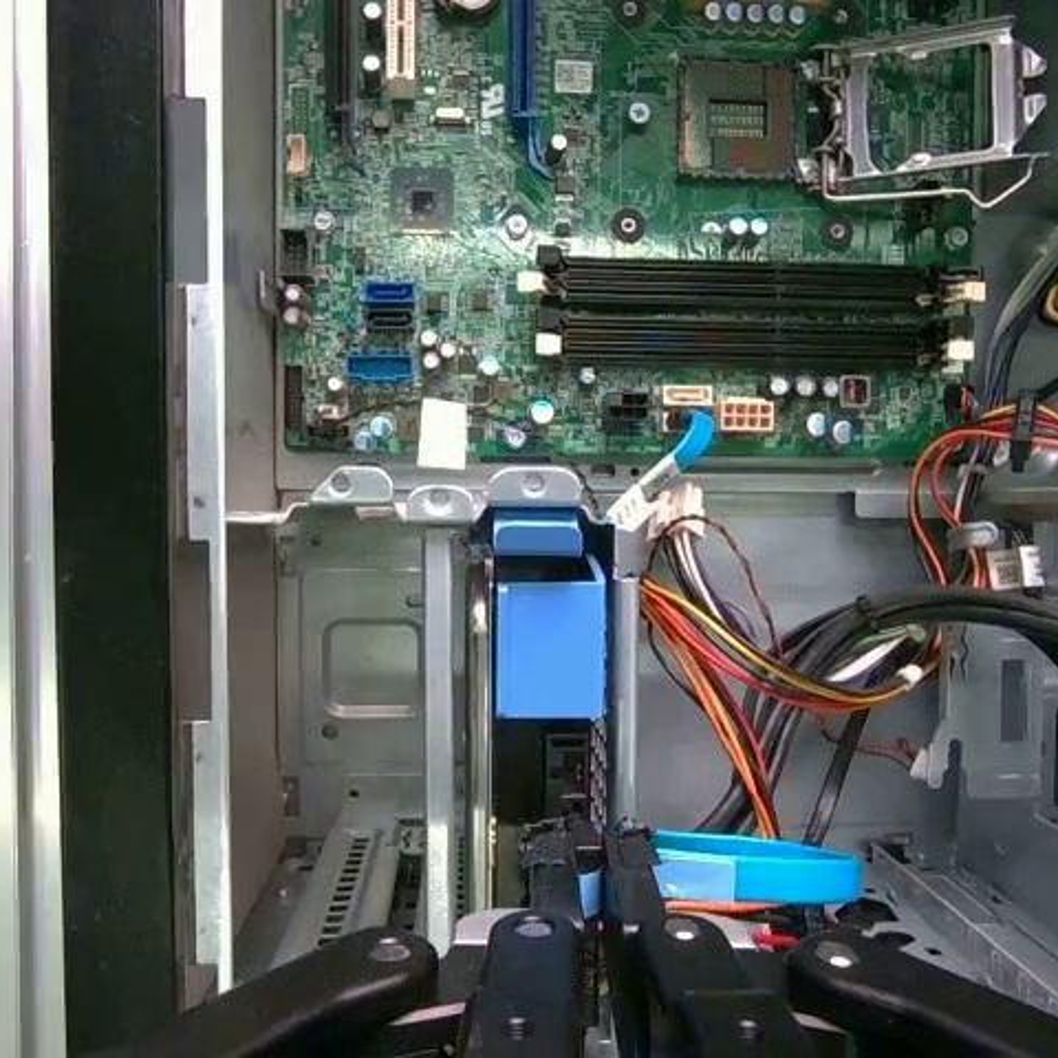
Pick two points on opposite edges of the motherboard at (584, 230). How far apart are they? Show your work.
Physical size ≈ 24.3 cm
Edge pixels: (278, 230), (970, 230)
Size in pixels = 970 - 278 = 692 px
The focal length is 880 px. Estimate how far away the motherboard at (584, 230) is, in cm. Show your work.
Depth = focal length · physical size / size in pixels = 880 · 24.3 / 692 = 30.9 cm
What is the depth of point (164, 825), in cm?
14.9
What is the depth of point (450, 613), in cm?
17.0
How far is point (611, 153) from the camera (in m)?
0.30
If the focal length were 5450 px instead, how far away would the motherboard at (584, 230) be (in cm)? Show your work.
Depth = focal length · physical size / size in pixels = 5450 · 24.3 / 692 = 191.4 cm
